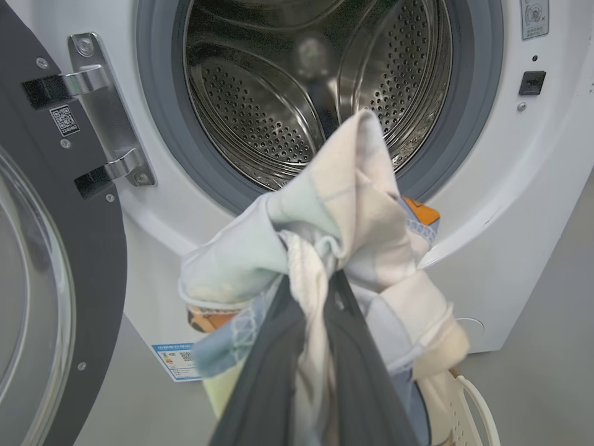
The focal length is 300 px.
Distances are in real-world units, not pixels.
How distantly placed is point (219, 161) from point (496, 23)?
29.0 centimetres

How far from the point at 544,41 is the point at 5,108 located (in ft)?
1.333

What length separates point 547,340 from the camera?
51.3 cm

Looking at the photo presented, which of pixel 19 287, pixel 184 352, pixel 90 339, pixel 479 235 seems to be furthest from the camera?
pixel 184 352

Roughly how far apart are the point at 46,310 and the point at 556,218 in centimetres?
49.3

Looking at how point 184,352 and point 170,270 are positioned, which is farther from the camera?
point 184,352

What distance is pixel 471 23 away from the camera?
23.7 cm

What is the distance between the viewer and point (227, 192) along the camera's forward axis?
0.332m

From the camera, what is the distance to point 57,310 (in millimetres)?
223

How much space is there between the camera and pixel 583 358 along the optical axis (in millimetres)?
474

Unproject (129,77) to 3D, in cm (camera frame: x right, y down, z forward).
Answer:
(-14.1, -12.3, 26.1)

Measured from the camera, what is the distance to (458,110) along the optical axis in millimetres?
287

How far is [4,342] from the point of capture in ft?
0.643

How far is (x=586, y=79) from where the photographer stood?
0.790 feet

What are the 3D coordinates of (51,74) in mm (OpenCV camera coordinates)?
(-170, -103, 215)

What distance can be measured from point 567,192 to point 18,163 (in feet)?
1.599

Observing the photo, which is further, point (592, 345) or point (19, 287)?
point (592, 345)
